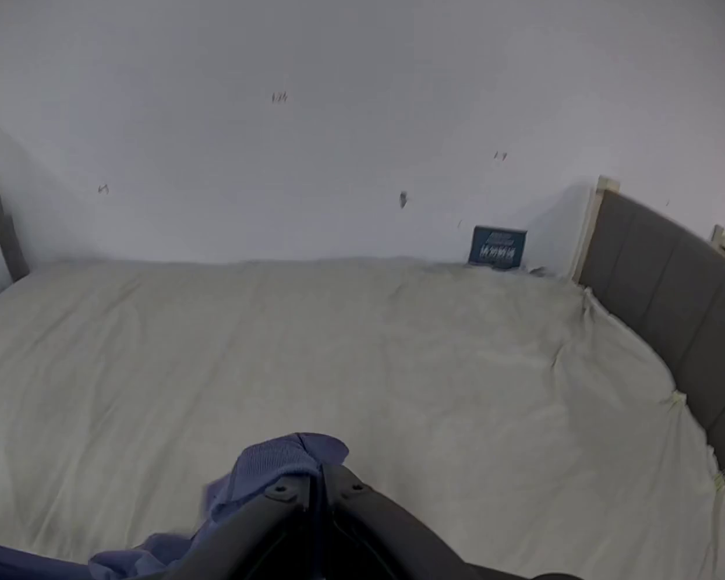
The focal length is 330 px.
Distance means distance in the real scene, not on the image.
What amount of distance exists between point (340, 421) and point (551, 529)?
32.7 centimetres

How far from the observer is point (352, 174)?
896mm

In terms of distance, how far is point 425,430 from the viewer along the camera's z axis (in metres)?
0.437

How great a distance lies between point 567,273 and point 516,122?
525mm

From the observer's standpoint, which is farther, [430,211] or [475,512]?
[430,211]

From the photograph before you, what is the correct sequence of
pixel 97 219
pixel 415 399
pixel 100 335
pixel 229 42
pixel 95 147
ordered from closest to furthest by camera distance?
pixel 415 399
pixel 100 335
pixel 229 42
pixel 95 147
pixel 97 219

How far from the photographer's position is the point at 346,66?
754mm

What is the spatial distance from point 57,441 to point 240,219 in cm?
77.2

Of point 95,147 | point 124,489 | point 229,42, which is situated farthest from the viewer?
point 95,147

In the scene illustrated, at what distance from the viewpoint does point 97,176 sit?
843 millimetres

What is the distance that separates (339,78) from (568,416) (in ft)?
2.968

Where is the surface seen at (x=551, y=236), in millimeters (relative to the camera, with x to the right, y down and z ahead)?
(615, -185, 968)

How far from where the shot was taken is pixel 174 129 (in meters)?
0.806

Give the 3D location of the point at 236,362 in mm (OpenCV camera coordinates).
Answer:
(-221, 126, 541)

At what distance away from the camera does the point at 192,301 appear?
723 millimetres

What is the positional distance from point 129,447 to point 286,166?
0.786 metres

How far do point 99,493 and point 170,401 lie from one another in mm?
189

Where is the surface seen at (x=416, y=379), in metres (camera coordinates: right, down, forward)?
(0.091, 0.145, 0.527)

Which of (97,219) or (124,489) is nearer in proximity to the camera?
(124,489)

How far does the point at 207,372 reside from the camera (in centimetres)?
50.9

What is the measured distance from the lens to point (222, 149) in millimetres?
846

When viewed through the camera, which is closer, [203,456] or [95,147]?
[203,456]

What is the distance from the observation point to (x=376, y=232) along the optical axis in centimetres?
97.4
